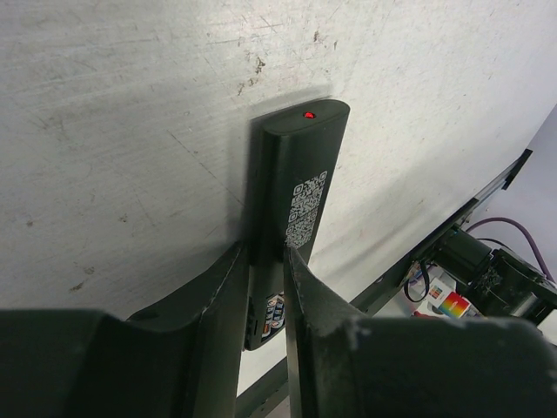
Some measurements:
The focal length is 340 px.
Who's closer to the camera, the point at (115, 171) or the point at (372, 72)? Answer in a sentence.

Between the point at (115, 171) and the point at (372, 72), the one closer to the camera is the point at (115, 171).

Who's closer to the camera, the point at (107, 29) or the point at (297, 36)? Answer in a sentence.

Between the point at (107, 29) and the point at (297, 36), the one closer to the camera is the point at (107, 29).

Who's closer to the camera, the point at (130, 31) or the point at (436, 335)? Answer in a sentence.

Between the point at (130, 31) and the point at (436, 335), the one closer to the camera is the point at (436, 335).

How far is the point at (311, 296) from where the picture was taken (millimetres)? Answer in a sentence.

The range from the camera to the point at (311, 296) is 89 millimeters.

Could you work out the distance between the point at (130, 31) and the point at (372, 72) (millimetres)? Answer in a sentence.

The vector from the point at (130, 31) to the point at (372, 72) has a length of 102 millimeters.

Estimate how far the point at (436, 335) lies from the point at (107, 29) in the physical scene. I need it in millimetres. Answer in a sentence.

Measured point to point, the point at (107, 29) and the point at (436, 335) are 79 millimeters apart.

